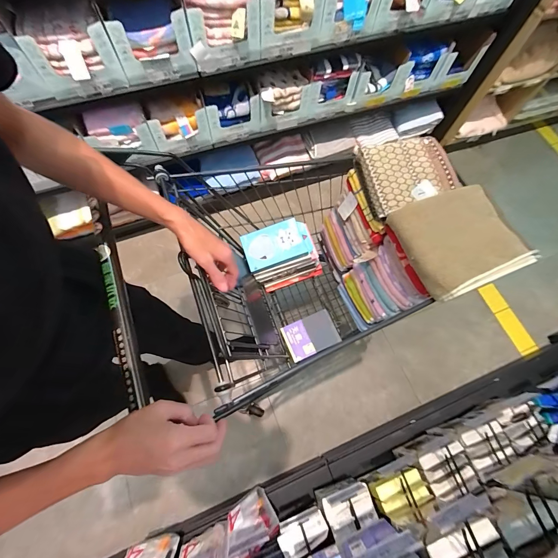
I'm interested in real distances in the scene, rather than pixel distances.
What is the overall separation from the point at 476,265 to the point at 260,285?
58.1 cm

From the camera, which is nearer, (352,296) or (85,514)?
(352,296)

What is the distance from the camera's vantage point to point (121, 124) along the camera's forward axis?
0.95m

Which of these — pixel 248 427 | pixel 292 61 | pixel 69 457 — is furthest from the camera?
pixel 248 427

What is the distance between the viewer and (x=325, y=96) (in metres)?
1.17

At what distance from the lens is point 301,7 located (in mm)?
852

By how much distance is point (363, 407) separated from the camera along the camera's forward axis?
124.4cm

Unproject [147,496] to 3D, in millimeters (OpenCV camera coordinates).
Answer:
(-516, 852, 1123)

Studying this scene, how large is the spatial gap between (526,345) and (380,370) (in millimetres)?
792

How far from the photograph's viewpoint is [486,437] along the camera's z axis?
84.7 cm

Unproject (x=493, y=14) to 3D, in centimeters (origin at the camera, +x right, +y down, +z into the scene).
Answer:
(89.1, -110.1, 119.3)

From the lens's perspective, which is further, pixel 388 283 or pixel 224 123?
pixel 224 123

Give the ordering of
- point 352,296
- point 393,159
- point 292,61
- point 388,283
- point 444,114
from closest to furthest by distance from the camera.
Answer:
point 393,159 < point 388,283 < point 352,296 < point 292,61 < point 444,114

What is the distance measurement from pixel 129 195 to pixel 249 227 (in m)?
0.45

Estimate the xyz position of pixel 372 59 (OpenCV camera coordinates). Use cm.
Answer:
(39.1, -92.3, 120.4)

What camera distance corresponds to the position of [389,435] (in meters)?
1.11

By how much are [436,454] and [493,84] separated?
1.74 meters

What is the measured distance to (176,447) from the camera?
11.70 inches

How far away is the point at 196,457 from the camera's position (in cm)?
31.1

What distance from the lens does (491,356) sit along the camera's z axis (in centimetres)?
138.7

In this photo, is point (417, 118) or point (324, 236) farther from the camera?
point (417, 118)

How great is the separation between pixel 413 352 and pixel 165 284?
118.5cm

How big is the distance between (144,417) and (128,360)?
95mm
